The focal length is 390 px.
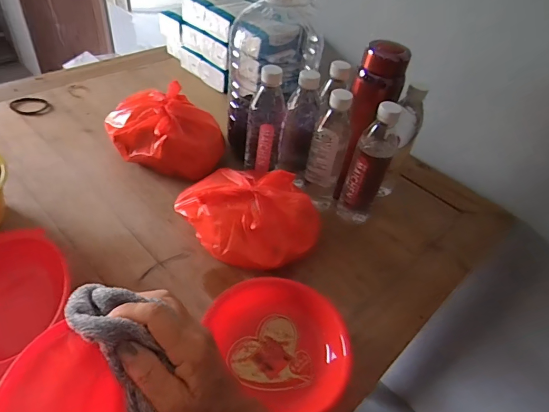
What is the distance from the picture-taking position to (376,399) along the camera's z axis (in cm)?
130.2

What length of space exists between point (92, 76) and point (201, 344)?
86.6 cm

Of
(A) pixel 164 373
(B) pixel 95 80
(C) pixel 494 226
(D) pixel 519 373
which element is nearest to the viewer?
(A) pixel 164 373

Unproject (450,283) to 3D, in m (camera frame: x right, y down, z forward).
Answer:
(0.265, 0.117, 0.598)

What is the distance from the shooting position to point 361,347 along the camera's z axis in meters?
0.554

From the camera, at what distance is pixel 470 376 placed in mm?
1148

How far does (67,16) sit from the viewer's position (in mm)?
1745

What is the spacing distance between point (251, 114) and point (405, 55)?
0.254 meters

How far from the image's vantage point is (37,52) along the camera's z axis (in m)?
2.195

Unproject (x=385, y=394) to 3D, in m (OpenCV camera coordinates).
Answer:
(0.372, 0.631, 1.321)

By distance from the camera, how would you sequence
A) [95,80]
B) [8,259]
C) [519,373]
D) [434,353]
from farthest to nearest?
[434,353] > [519,373] > [95,80] > [8,259]

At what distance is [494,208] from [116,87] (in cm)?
85.5

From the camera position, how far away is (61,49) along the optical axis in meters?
1.898

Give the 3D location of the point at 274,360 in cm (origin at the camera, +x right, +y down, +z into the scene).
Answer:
(0.0, 20.0, 50.9)

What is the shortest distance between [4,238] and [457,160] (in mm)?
1110

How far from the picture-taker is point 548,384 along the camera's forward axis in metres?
0.988

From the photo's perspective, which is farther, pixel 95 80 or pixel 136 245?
pixel 95 80

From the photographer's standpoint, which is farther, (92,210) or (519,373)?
(519,373)

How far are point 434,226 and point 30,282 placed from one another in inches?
28.24

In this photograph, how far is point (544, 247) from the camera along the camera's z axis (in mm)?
766

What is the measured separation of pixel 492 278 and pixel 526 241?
0.559 ft

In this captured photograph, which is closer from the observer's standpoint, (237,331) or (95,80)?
(237,331)

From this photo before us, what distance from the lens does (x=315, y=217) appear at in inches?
23.98
